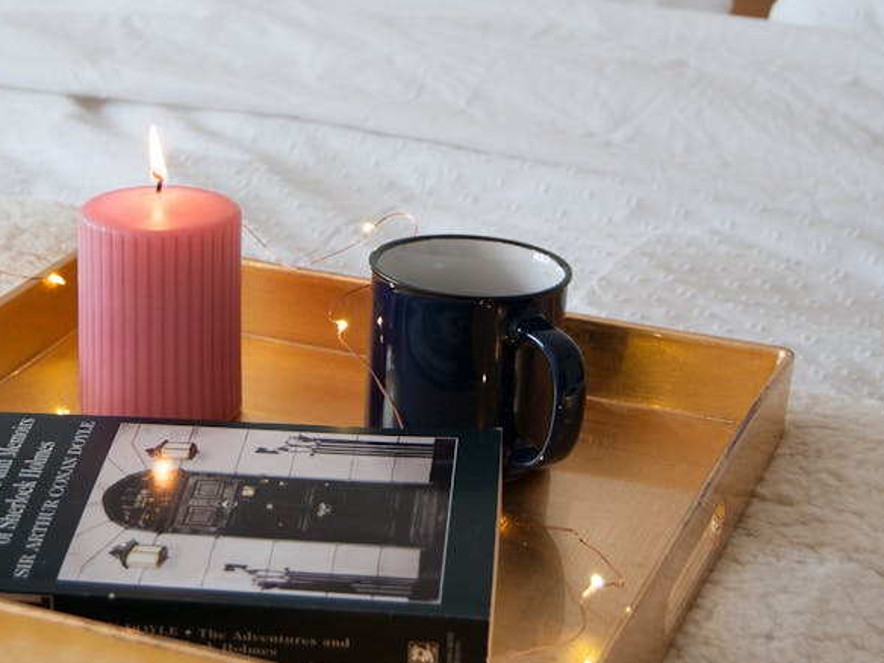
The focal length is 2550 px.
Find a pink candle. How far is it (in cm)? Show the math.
Position in the image: (161, 303)
Edges: (158, 167), (161, 415)
Apparent size = √((161 − 158)² + (415 − 167)²) = 248 px
True size ≈ 9.8 cm
Distance from the camera = focal length × true size ÷ apparent size = 2550 × 9.8 ÷ 248 = 100.8 cm
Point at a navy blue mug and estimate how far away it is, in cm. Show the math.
Position in the image: (476, 345)
Edges: (385, 245), (571, 450)
Apparent size = √((571 − 385)² + (450 − 245)²) = 277 px
True size ≈ 10.5 cm
Distance from the camera = focal length × true size ÷ apparent size = 2550 × 10.5 ÷ 277 = 96.7 cm
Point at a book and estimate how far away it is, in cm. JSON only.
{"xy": [235, 535], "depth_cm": 88.5}
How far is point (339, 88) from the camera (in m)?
1.45
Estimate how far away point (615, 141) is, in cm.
138.4
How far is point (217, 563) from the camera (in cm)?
86.9
